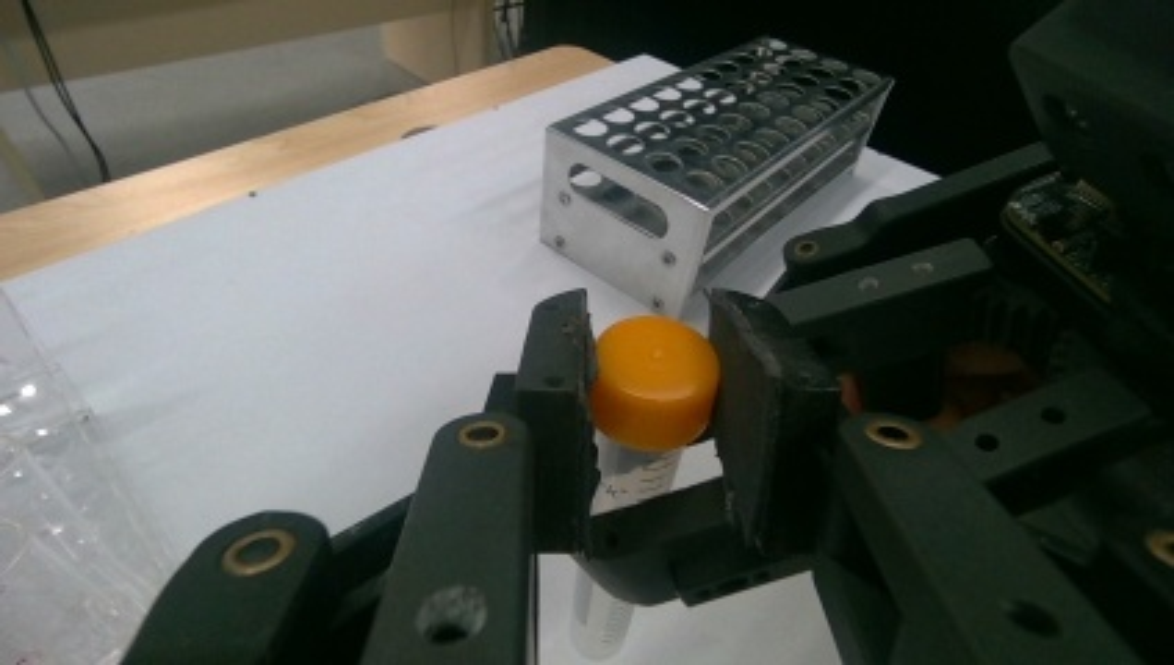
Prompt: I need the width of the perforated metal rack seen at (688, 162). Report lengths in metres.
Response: That'd be about 0.109 meters.

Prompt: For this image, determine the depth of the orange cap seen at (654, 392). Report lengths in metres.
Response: It's about 0.091 meters away.

